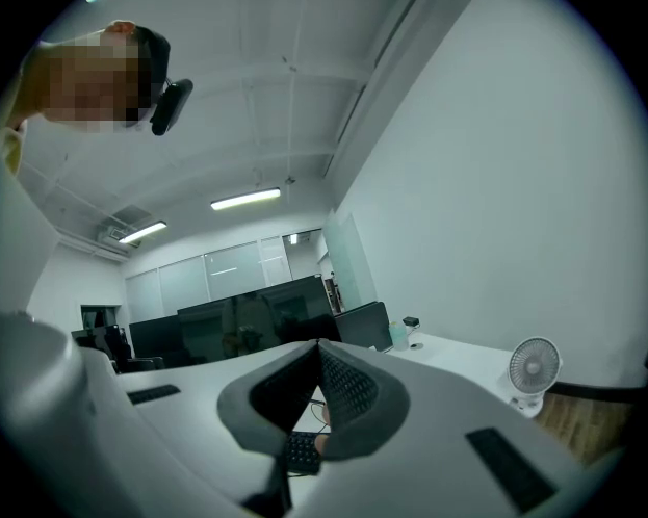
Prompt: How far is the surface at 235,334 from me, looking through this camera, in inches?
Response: Its depth is about 19 in.

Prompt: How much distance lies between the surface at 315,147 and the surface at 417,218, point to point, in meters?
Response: Looks like 2.22 m.

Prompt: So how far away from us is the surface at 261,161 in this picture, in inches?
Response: Around 98 in.

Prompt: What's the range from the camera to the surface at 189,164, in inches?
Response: Somewhere near 73 in.

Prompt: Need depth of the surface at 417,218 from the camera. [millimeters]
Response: That's 1306 mm.

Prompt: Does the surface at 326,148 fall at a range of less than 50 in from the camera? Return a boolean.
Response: false

